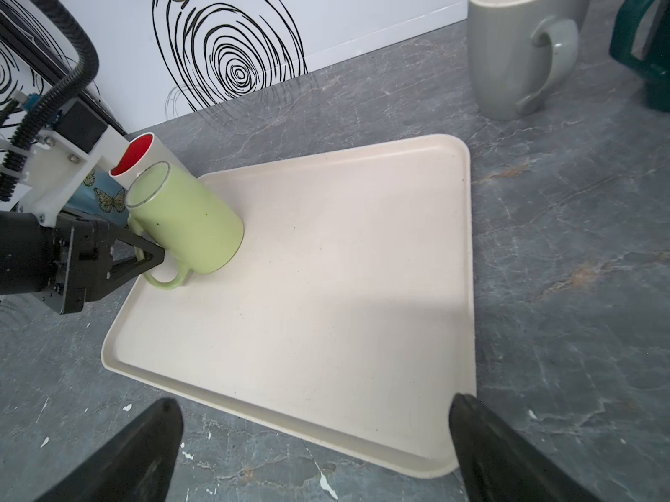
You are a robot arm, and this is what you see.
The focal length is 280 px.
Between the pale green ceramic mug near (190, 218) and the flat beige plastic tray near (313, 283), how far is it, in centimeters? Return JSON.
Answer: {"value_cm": 14.2}
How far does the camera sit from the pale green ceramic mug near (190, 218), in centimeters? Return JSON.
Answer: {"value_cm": 27.8}
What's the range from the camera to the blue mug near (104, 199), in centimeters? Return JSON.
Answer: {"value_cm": 41.3}
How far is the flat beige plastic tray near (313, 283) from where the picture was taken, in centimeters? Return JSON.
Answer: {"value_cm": 26.6}
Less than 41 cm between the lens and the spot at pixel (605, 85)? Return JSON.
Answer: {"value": true}
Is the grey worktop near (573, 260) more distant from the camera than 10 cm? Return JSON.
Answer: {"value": true}
